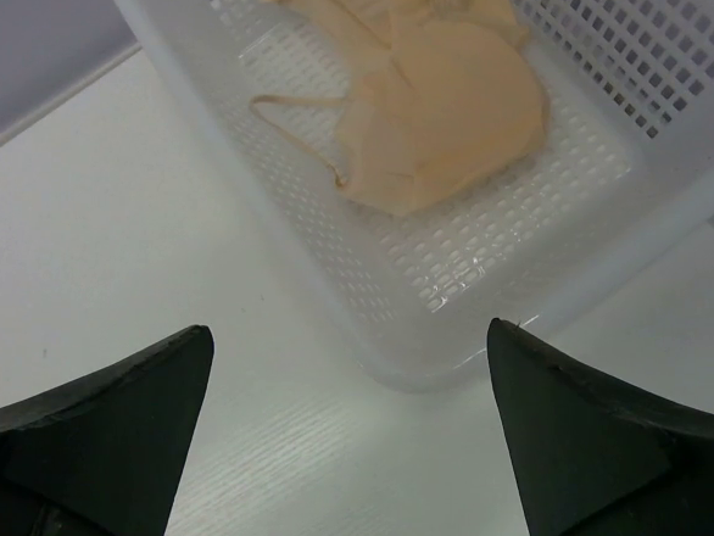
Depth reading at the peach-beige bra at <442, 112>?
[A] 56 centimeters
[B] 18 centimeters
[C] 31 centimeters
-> C
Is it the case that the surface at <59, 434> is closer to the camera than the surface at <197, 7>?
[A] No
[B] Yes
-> B
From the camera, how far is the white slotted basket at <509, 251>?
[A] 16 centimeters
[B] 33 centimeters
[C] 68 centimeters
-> B
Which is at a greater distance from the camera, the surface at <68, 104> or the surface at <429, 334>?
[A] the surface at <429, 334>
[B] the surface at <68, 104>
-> B
